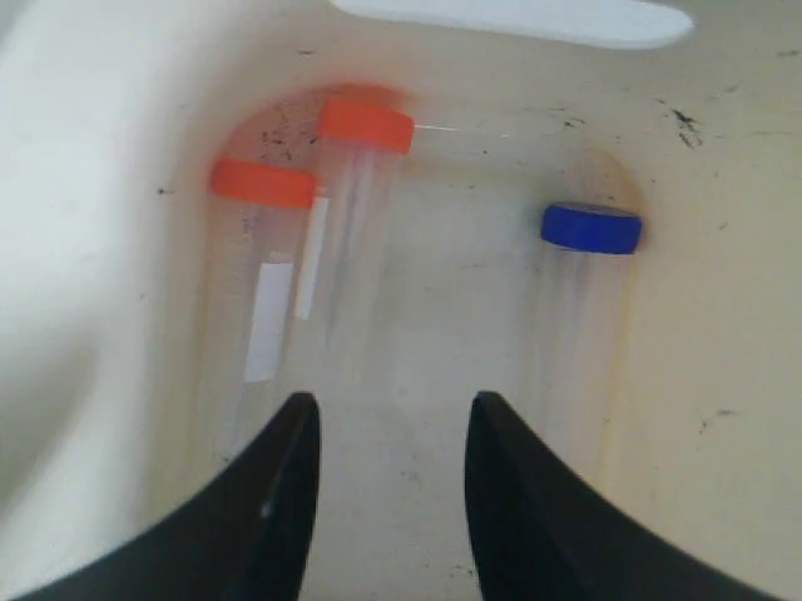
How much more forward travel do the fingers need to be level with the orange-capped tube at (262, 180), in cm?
Approximately 11.1 centimetres.
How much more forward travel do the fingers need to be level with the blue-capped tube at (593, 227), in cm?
Approximately 10.7 centimetres.
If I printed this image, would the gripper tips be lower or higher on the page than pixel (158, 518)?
The gripper tips are higher in the image.
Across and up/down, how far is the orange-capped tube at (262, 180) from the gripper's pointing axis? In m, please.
To center the orange-capped tube at (262, 180) on the tool axis, the gripper moves 0.045 metres to the left and 0.027 metres up.
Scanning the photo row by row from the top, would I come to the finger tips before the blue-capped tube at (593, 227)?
No.
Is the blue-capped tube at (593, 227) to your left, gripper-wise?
No.
